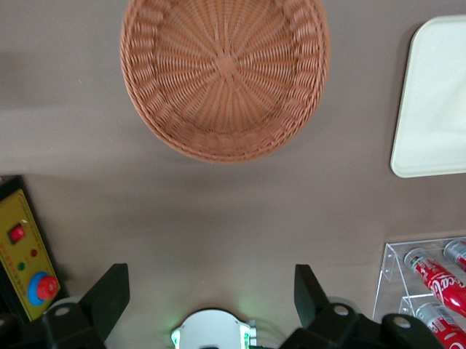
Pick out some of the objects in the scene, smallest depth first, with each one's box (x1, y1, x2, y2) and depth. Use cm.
1. round wicker basket: [121, 0, 330, 163], 44.4 cm
2. yellow control box: [0, 188, 60, 321], 49.3 cm
3. red Coca-Cola bottle: [404, 248, 466, 317], 49.7 cm
4. white plastic tray: [391, 15, 466, 177], 51.4 cm
5. red Coca-Cola bottle: [416, 302, 466, 349], 57.9 cm
6. clear acrylic box: [373, 237, 466, 329], 65.9 cm

